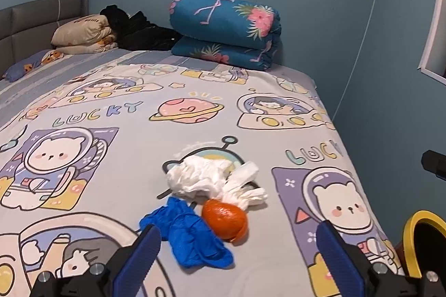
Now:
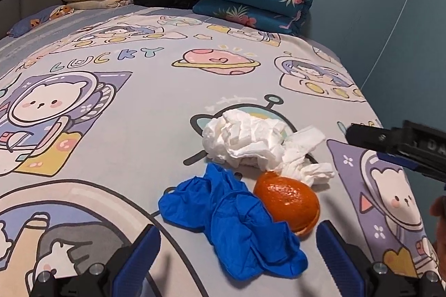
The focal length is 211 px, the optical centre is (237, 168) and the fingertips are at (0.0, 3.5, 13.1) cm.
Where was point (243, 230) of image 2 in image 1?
[188, 237]
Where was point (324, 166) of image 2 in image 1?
[257, 190]
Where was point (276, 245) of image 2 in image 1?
[208, 245]
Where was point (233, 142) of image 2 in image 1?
[187, 181]
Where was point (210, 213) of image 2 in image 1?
[168, 227]
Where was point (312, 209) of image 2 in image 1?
[239, 222]
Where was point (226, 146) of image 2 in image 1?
[182, 184]
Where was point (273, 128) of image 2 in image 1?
[218, 168]
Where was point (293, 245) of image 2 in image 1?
[218, 244]
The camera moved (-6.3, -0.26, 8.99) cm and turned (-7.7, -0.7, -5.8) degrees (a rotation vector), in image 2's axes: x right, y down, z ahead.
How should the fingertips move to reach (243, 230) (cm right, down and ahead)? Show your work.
Match in image 1: (188, 237)
Lens distortion: too large to triangulate
Depth by eye ≈ 14.2 cm
Right of the camera ≈ 0.4 cm
Down from the camera ≈ 4.4 cm
Offset = (right, down, depth) - fingertips = (0.4, 4.4, 14.2) - (0.0, 3.5, 13.1) = (0.4, 0.9, 1.1) cm
Between the fingers? maybe
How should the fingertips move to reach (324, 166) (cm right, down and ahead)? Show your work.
Match in image 1: (257, 190)
Lens distortion: too large to triangulate
Depth by eye ≈ 21.4 cm
Right of the camera ≈ 9.3 cm
Down from the camera ≈ -0.2 cm
Offset = (right, down, depth) - fingertips = (9.3, -0.2, 21.4) - (0.0, 3.5, 13.1) = (9.3, -3.7, 8.3) cm
Between the fingers? no
